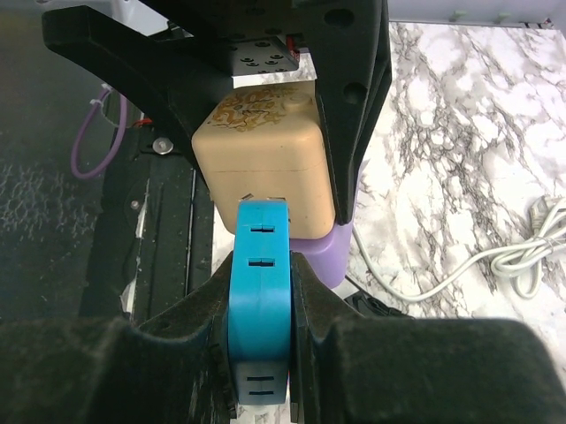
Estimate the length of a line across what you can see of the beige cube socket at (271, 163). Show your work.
Actual span ≈ 5.4 cm
Edge pixels: (203, 175), (325, 155)
Span in the image = √((325 − 203)² + (175 − 155)²) = 124 px
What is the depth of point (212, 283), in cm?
10.5
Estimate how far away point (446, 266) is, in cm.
47.7
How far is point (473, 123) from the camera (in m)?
0.595
